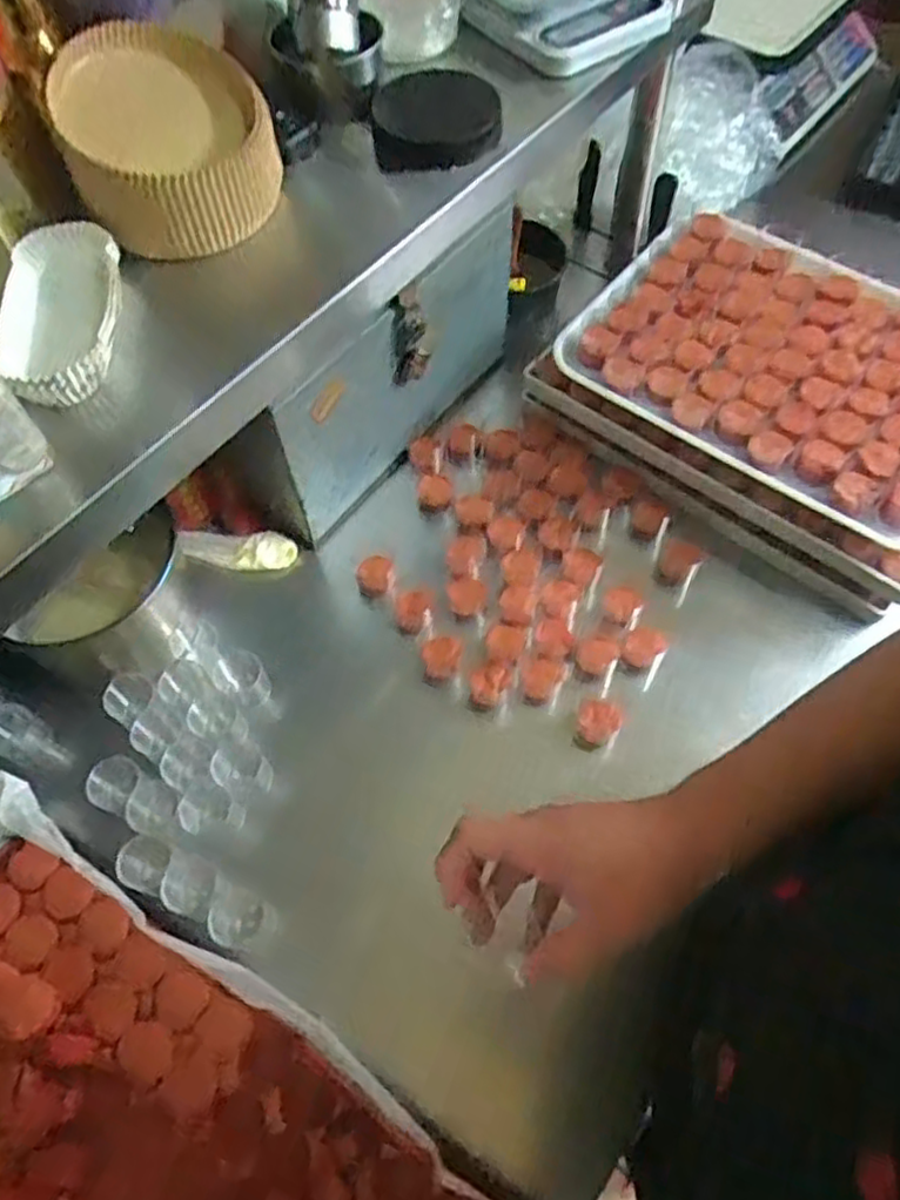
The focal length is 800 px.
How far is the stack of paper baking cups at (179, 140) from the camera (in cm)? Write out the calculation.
Edge pixels: (164, 25), (164, 261)
Actual size: about 17.8 cm
Size in the image = 261 - 25 = 236 px
Distance from the camera = focal length * actual size / size in the image = 800 * 17.8 / 236 = 60.3 cm
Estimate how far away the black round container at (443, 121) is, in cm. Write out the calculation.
Edge pixels: (369, 121), (502, 121)
Actual size: about 11.3 cm
Size in the image = 502 - 369 = 133 px
Distance from the camera = focal length * actual size / size in the image = 800 * 11.3 / 133 = 68.0 cm
